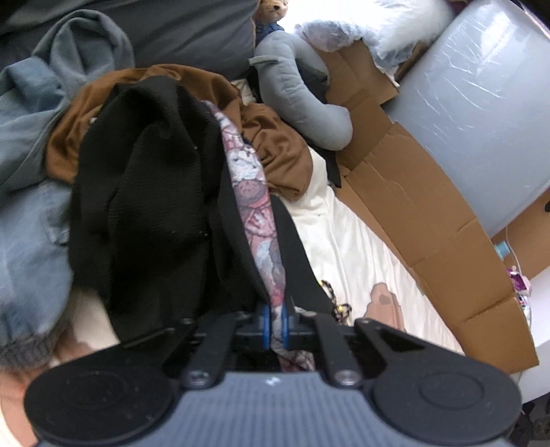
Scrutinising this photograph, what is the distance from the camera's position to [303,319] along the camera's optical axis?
9.8 cm

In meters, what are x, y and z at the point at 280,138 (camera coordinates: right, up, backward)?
(0.008, 0.162, -0.374)

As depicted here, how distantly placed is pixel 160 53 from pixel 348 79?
43.0cm

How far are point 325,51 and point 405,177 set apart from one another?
1.231 ft

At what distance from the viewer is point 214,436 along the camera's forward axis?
0.038 meters

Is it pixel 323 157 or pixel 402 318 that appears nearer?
pixel 402 318

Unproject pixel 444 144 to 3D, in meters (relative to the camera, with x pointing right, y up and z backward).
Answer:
(0.391, 0.224, -0.456)

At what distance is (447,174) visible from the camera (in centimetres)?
47.6

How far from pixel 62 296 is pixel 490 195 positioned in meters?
0.742

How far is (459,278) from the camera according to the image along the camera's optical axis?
0.484 meters

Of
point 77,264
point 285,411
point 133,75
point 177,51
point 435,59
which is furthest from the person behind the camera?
point 435,59

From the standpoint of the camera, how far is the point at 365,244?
47.7 cm

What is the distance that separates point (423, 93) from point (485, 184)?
25.8cm

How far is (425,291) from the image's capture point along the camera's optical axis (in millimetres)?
553

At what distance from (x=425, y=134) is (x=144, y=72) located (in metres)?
0.575

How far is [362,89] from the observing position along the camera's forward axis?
1.623 feet

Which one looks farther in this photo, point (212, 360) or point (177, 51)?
point (177, 51)

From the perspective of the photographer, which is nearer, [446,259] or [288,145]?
[288,145]

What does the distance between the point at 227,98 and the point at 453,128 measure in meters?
0.490

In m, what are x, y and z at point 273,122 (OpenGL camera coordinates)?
(-0.003, 0.193, -0.377)

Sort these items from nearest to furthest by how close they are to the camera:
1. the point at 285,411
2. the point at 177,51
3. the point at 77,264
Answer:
the point at 285,411, the point at 77,264, the point at 177,51

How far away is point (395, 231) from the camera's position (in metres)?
0.583

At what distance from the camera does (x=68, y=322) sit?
0.569 feet
